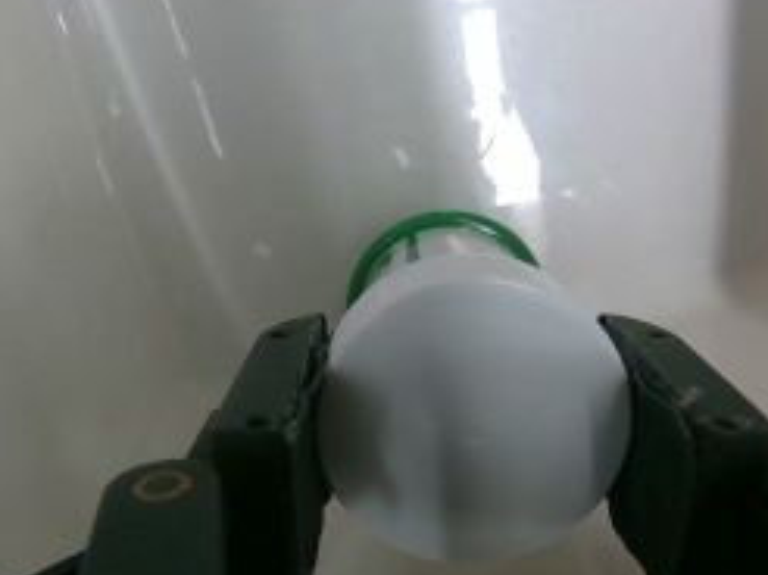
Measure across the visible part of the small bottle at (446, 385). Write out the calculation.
Real size ≈ 3.8 cm
Endpoints: (326, 385), (629, 385)
Size in pixels = 629 − 326 = 303 px
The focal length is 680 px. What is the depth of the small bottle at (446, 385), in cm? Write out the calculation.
Distance = focal length × real size ÷ size in pixels = 680 × 3.8 ÷ 303 = 8.5 cm
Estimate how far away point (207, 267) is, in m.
0.151
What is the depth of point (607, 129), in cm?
14.8
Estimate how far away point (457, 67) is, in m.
0.140
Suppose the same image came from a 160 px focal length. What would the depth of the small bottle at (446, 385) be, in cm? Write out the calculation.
Distance = focal length × real size ÷ size in pixels = 160 × 3.8 ÷ 303 = 2.0 cm
